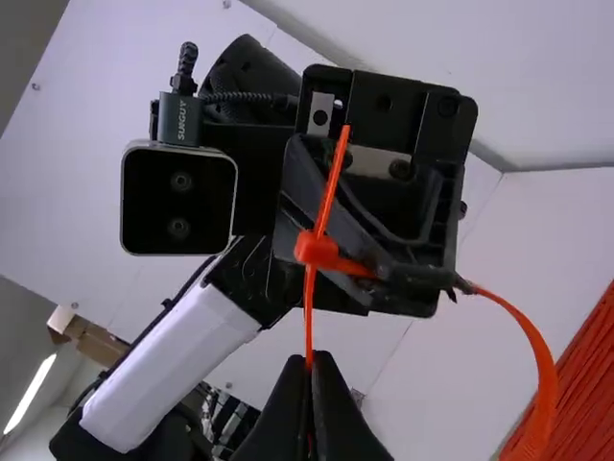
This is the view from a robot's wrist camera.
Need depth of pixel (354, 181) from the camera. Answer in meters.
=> 0.131 meters.
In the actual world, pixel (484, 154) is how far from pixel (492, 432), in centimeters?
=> 58.7 centimeters.
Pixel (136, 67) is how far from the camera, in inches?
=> 30.9 inches.
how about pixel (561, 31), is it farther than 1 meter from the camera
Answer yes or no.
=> No.
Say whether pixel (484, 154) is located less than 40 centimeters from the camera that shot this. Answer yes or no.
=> No.
